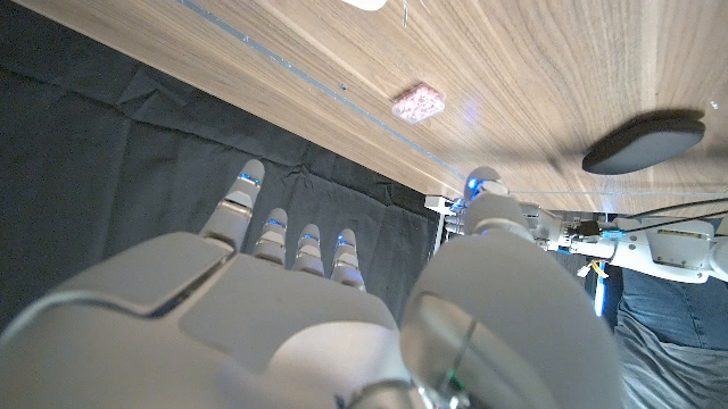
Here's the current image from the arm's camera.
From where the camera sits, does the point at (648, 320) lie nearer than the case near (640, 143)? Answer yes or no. No
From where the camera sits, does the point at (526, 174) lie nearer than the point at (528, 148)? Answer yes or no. No
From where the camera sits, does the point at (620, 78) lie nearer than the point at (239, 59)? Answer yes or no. Yes
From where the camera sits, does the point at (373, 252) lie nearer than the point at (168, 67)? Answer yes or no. No
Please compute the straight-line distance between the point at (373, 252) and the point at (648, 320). 47.4 inches
